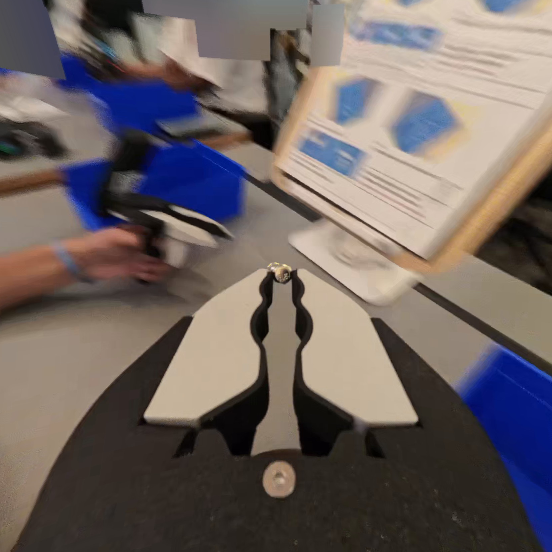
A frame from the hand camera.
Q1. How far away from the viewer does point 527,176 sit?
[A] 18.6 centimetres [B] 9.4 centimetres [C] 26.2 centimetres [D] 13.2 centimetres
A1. C

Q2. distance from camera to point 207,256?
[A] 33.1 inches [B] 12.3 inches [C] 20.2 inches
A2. C

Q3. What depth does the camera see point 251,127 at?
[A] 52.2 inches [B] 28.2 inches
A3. A

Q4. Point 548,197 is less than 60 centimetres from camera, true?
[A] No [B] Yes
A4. A

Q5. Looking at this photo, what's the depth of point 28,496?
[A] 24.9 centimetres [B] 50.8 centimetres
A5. A

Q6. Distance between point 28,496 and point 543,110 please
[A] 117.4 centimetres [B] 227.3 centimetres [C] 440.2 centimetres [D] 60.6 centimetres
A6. D

